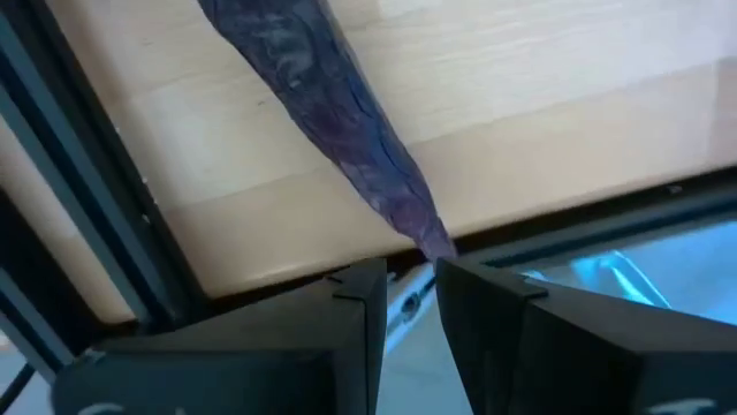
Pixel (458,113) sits 14.1 cm from the camera.
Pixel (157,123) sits 13.3 cm from the camera.
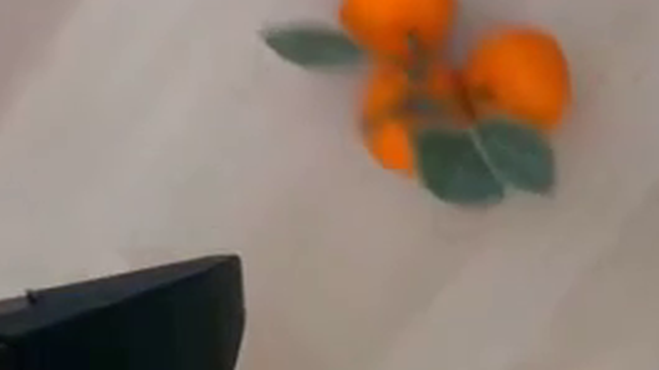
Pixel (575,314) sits 33.2 cm from the camera.
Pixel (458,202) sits 30.3 cm from the camera.
